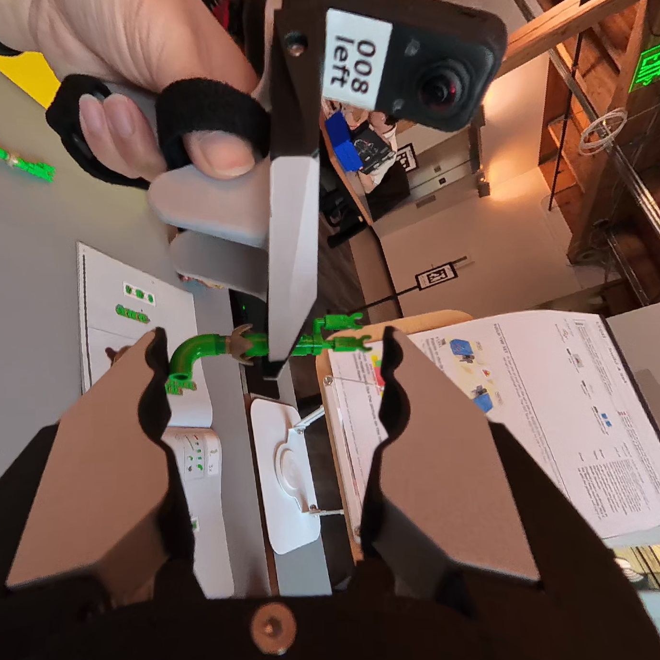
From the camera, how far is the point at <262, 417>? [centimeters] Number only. 59.2
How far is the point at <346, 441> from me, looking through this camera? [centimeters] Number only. 49.8
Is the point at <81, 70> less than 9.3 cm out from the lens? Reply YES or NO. NO.
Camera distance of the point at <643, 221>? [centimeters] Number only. 574.2
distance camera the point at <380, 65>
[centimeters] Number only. 19.6
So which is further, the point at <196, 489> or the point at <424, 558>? point at <196, 489>
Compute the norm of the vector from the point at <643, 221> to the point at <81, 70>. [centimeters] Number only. 701.7
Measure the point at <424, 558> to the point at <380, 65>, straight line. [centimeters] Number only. 20.7
